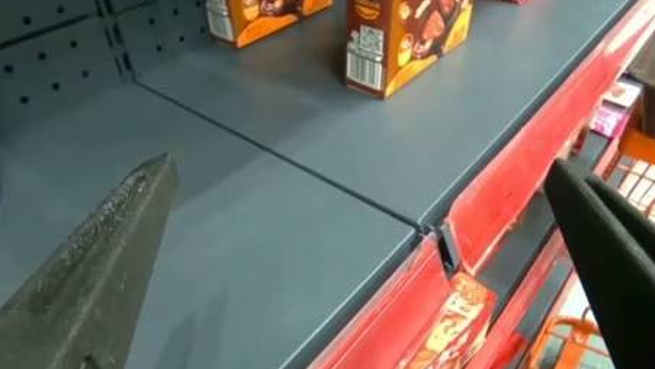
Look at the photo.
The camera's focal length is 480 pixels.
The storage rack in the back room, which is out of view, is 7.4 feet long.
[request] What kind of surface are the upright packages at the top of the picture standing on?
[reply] They are standing on a grey store shelf.
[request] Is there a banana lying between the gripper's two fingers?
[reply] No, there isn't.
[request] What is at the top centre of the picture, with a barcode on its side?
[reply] It is a brown and orange cardboard package with food pictured on it.
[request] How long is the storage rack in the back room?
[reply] The storage rack in the back room is 7.4 feet long.
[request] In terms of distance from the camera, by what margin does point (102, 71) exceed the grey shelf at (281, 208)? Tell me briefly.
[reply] Around 9.9cm, I think.
